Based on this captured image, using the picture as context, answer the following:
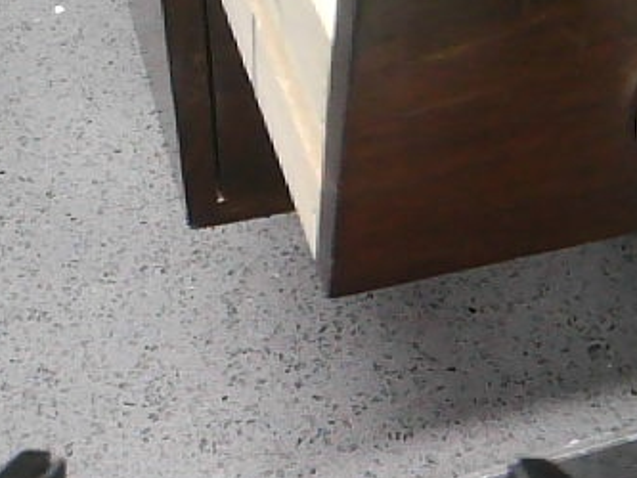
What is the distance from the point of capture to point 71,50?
1.366ft

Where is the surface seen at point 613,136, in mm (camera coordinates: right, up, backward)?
(54, 19, -178)

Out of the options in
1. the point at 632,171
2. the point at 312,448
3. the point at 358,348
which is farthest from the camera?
the point at 358,348

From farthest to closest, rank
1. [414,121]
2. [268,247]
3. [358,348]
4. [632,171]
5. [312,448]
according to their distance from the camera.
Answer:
[268,247], [358,348], [312,448], [632,171], [414,121]

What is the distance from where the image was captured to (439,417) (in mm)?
304

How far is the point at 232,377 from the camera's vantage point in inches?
12.23

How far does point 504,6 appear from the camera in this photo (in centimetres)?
14.6

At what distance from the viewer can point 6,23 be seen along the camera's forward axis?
42.8 centimetres

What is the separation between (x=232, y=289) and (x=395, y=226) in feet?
0.525

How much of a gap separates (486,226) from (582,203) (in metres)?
0.020

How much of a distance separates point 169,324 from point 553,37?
20.1 cm

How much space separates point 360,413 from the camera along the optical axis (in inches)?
11.96

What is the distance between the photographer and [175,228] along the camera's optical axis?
1.155 feet

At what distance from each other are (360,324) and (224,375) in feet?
0.166

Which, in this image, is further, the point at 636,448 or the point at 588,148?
the point at 636,448

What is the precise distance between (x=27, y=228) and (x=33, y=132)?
0.172ft

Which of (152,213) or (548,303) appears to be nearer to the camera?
(548,303)

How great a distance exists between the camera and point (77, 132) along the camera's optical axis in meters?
0.384

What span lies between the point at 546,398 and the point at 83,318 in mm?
158

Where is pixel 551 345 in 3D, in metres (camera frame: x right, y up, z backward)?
(0.079, -0.036, -0.323)

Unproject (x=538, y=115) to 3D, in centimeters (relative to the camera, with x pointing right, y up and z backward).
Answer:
(3.9, 2.2, -16.7)

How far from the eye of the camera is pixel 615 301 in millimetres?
335

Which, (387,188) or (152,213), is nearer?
(387,188)
